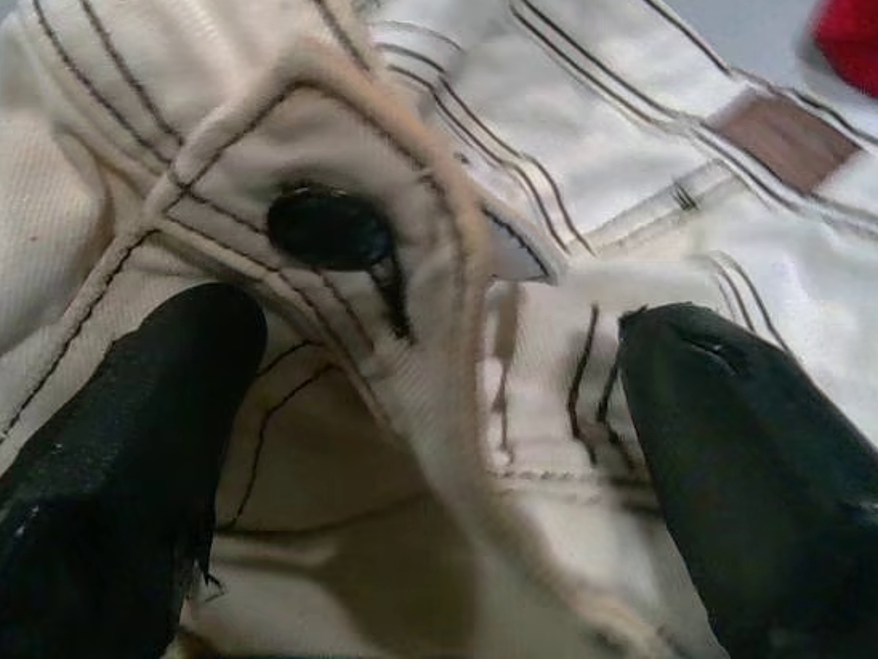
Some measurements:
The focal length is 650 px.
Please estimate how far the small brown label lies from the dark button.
175 mm.
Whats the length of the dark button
15 mm.
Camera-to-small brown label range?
193 mm.
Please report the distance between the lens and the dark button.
79 mm.
